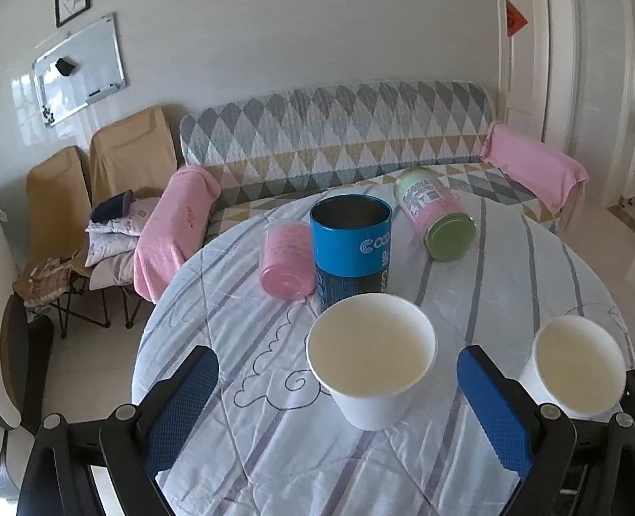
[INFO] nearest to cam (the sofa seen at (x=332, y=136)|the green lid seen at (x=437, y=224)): The green lid.
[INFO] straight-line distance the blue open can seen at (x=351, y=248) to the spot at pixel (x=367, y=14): 148.2 centimetres.
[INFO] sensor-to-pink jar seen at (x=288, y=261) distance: 28.3 centimetres.
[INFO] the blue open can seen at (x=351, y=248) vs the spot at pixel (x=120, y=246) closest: The blue open can seen at (x=351, y=248).
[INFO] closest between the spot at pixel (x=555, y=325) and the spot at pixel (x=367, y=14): The spot at pixel (x=555, y=325).
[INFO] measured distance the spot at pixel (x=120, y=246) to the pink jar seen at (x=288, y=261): 110.4 centimetres.
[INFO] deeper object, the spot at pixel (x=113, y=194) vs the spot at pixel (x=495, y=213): The spot at pixel (x=113, y=194).
